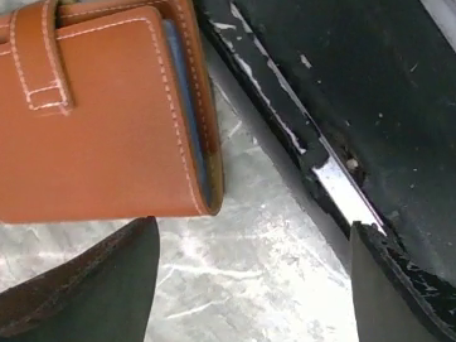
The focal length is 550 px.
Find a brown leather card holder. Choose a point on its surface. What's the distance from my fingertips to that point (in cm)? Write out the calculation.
Where the fingertips would meet: at (253, 234), depth: about 14.9 cm
Brown leather card holder: at (78, 83), depth: about 19.1 cm
Forward = object depth - fingertip depth = 19.1 - 14.9 = 4.2 cm
Right of the fingertips: about -6.3 cm
Down from the fingertips: about -4.8 cm
Total distance = sqrt(forward^2 + right^2 + down^2) = sqrt(4.2^2 + (-6.3)^2 + (-4.8)^2) = 9.0 cm
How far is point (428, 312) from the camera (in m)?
0.086
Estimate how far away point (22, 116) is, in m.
0.204
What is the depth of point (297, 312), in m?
0.205
